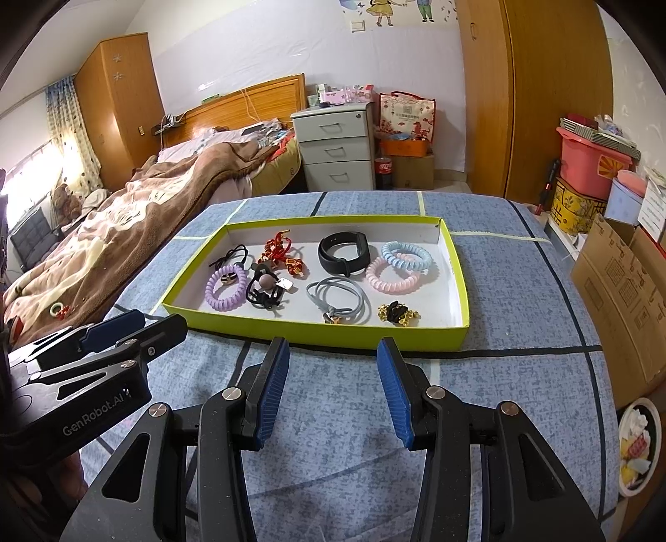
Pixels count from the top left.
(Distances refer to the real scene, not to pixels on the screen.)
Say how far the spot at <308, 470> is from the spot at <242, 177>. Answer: approx. 101.6 centimetres
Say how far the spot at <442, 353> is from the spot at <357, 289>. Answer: approx. 9.9 centimetres
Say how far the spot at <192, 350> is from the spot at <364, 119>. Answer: approx. 125.7 centimetres
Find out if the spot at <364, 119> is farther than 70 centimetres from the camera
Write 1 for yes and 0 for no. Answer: 1
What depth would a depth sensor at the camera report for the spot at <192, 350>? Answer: approx. 21.1 centimetres
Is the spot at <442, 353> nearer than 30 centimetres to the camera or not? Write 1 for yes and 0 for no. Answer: 1
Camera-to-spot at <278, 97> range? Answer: approx. 137.8 centimetres
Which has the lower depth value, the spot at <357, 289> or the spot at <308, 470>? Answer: the spot at <308, 470>
